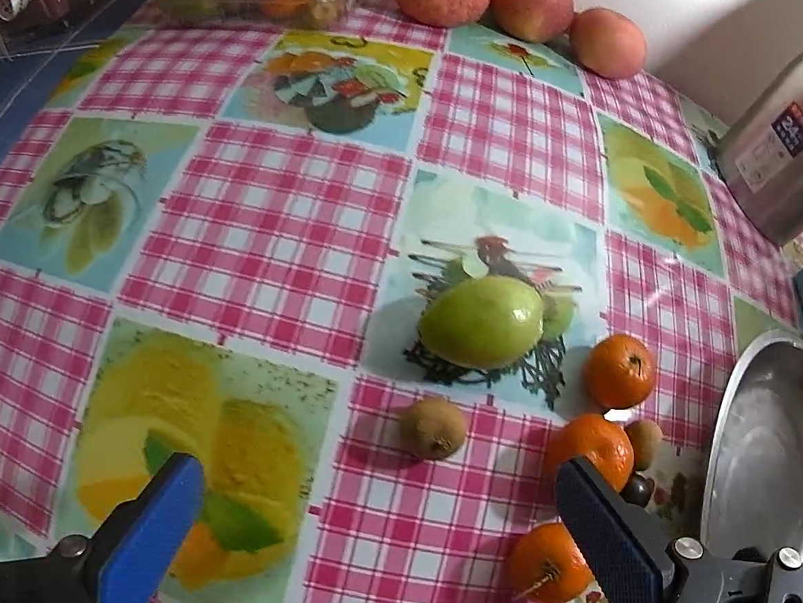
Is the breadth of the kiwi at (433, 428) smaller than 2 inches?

Yep

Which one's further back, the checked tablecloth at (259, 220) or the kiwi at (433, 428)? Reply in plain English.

For the checked tablecloth at (259, 220) versus the kiwi at (433, 428), the deeper object is the checked tablecloth.

